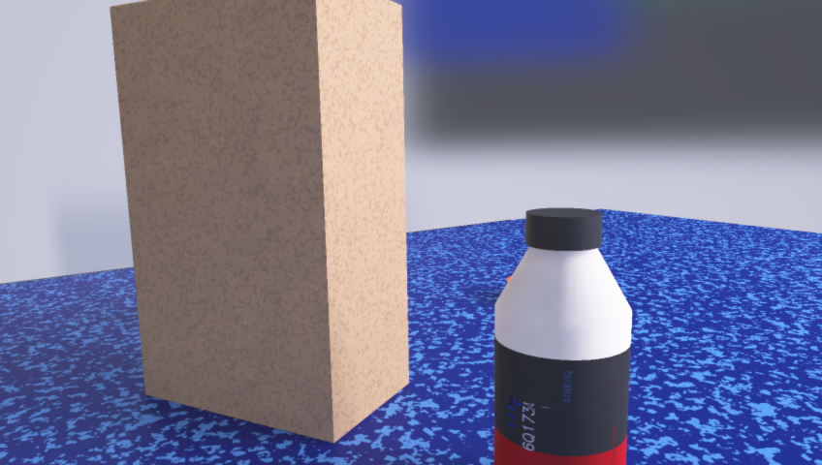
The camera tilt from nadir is 81 degrees.
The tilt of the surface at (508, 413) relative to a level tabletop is 90 degrees.
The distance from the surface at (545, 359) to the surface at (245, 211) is 178mm.
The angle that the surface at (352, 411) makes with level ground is 90 degrees.
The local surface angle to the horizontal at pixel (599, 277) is 60 degrees.
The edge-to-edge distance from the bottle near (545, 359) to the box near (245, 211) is 91mm.
